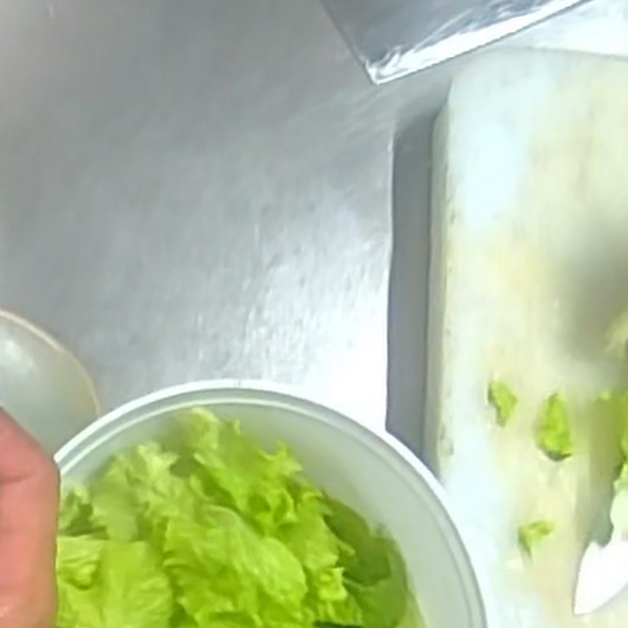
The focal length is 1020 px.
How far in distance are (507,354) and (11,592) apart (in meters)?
0.322

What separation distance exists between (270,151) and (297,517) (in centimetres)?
28.2

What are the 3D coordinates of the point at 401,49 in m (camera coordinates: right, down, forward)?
(0.056, -0.173, 0.683)

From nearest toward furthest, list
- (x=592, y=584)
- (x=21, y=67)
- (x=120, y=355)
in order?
(x=592, y=584)
(x=120, y=355)
(x=21, y=67)

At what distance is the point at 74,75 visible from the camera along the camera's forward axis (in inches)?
25.67

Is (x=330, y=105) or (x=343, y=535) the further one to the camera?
(x=330, y=105)

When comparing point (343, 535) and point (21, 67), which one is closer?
point (343, 535)

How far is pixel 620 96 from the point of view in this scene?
24.42 inches

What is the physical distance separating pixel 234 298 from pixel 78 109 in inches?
6.48

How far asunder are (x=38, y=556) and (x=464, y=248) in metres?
0.328

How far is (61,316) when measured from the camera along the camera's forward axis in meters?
0.594

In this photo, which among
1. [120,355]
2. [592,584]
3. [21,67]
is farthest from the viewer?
[21,67]

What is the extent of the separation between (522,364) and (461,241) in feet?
0.249

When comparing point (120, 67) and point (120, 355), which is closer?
point (120, 355)

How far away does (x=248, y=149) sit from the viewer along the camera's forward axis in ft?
2.112

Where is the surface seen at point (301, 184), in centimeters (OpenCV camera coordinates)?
(-0.9, -8.1, 64.1)

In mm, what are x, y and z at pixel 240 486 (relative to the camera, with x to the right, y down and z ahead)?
(-33, 77, 452)

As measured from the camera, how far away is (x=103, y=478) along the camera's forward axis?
45.8cm

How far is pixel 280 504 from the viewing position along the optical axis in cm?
44.3

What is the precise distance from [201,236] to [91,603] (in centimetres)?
27.0

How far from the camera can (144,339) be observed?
0.590m

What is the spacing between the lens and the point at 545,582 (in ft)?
1.700

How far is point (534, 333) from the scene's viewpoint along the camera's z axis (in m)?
0.562
